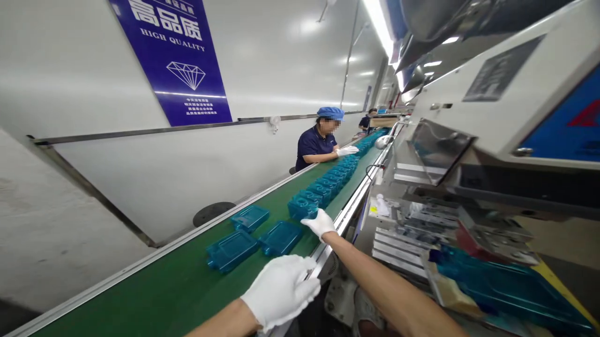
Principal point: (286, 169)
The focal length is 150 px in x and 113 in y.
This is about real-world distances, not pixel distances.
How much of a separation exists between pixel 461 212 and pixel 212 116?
1514 mm

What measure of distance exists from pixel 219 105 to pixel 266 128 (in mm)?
752

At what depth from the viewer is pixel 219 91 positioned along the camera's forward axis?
3.856 ft

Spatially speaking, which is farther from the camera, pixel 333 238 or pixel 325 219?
pixel 325 219

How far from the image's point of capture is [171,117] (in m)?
1.027

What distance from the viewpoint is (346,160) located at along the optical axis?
96.6cm

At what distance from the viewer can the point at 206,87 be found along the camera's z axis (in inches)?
43.11

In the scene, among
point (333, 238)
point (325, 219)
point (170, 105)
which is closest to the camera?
point (333, 238)

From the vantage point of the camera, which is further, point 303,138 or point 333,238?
point 303,138

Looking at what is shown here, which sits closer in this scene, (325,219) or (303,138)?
(325,219)

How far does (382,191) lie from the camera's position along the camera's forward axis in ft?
2.290

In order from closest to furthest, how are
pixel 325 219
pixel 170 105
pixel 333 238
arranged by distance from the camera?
1. pixel 333 238
2. pixel 325 219
3. pixel 170 105

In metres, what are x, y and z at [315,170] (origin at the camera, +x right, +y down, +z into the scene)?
(0.214, 0.011, 1.094)

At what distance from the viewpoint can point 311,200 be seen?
1.785 feet

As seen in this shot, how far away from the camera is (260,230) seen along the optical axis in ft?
1.683

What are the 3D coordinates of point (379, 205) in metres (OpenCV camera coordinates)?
(0.359, 0.185, 0.569)

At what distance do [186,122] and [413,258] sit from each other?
1.523 metres

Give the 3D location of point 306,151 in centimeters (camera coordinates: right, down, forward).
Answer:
(16.2, -19.8, 121.2)

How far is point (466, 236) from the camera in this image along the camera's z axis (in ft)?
0.876

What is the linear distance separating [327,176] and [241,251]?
1.737 ft

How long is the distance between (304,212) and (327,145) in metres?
1.081

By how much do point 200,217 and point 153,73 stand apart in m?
1.344

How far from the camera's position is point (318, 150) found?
1.245 meters
